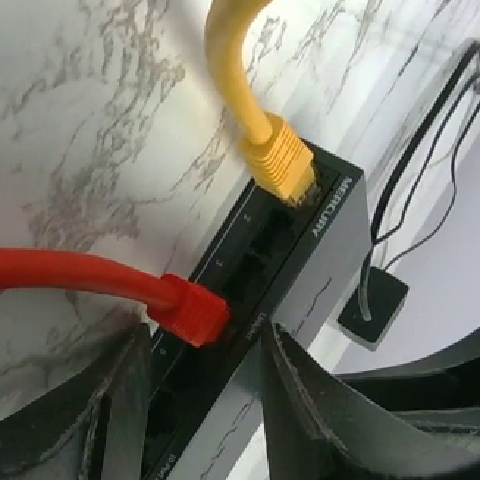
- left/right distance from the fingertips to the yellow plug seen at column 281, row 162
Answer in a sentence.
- The lateral move that lines the hand up with the yellow plug seen at column 281, row 162 is 0.7 inches right.
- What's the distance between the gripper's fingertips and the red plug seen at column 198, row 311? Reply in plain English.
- Distance from the fingertips to the red plug seen at column 198, row 311: 0.6 inches.
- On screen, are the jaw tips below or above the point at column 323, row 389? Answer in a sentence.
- In the image, the jaw tips are above the point at column 323, row 389.
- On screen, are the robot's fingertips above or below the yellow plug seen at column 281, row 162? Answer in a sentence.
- The robot's fingertips appear below the yellow plug seen at column 281, row 162 in the picture.
